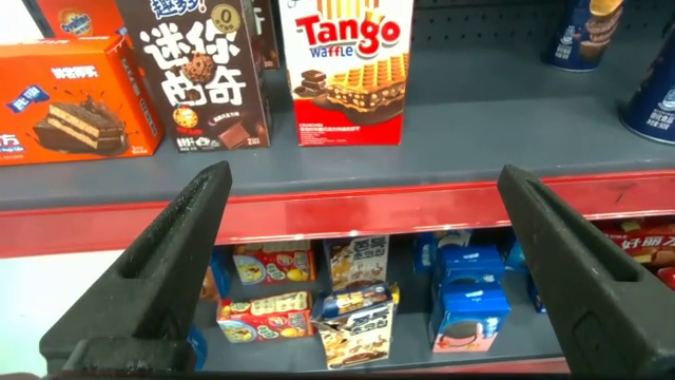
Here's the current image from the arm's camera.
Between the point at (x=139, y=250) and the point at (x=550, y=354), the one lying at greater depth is the point at (x=550, y=354).
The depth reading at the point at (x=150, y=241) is 8.7 cm.
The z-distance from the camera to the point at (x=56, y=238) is 30.3 cm.
